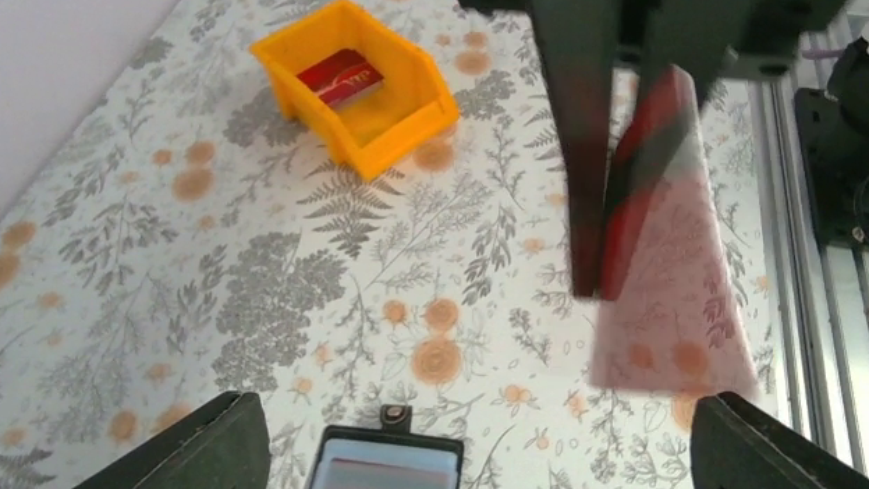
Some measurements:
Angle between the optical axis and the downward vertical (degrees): 33
